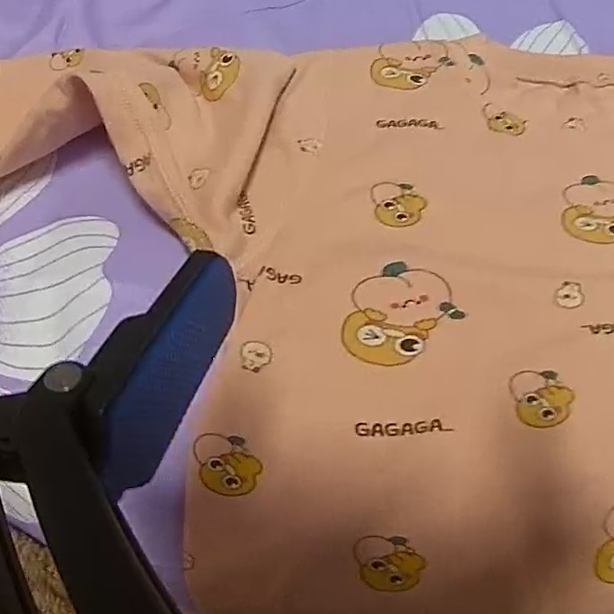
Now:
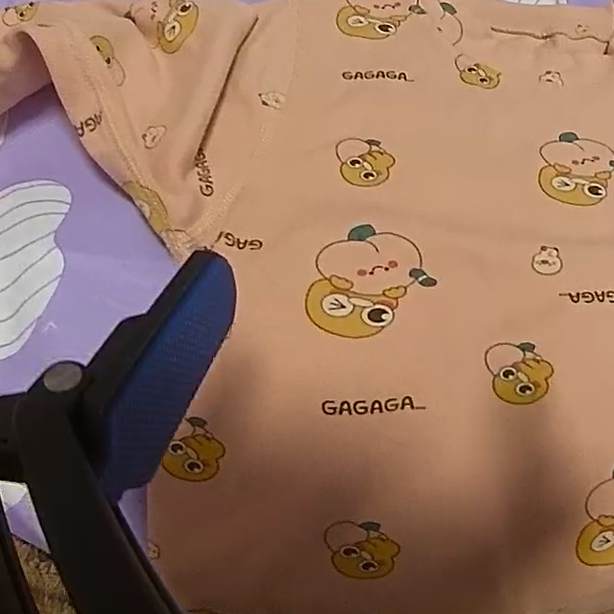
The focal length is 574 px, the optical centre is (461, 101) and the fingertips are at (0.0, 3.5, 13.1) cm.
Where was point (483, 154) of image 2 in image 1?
[509, 197]
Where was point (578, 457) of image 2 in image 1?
[597, 478]
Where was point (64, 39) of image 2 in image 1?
[114, 85]
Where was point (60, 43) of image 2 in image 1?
[110, 88]
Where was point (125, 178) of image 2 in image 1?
[172, 216]
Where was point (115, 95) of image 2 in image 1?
[163, 139]
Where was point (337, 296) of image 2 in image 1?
[371, 327]
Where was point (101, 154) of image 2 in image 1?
[149, 193]
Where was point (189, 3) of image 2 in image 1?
[230, 54]
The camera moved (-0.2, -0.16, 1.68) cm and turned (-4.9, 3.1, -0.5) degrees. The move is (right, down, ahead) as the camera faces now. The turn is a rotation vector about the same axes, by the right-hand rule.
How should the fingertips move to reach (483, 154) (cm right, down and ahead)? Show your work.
Same point in image 1: (509, 197)
Lens distortion: small
With the camera's turn undone = (509, 197) rotated by (4.9, -3.1, 0.5) degrees = (477, 147)
Parallax in y = 147 - 154 = -7 px, too small to triangulate
Depth by eye ~ 25.9 cm
Right of the camera = (x - centre x) * depth / focal length = (483 - 461) * 25.9 / 574 = 1.0 cm
Down from the camera = (y - centre y) * depth / focal length = (154 - 101) * 25.9 / 574 = 2.4 cm
Offset = (right, down, depth) - fingertips = (1.0, 2.4, 25.9) - (0.0, 3.5, 13.1) = (1.0, -1.1, 12.8) cm
Between the fingers? no
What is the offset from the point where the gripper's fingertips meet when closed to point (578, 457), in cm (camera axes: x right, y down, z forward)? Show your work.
Same point in image 1: (597, 478)
Lens distortion: too large to triangulate
Depth by eye ~ 17.4 cm
Right of the camera ~ 4.2 cm
Down from the camera ~ 12.8 cm
Offset = (right, down, depth) - fingertips = (4.2, 12.8, 17.4) - (0.0, 3.5, 13.1) = (4.2, 9.3, 4.3) cm
Between the fingers? no
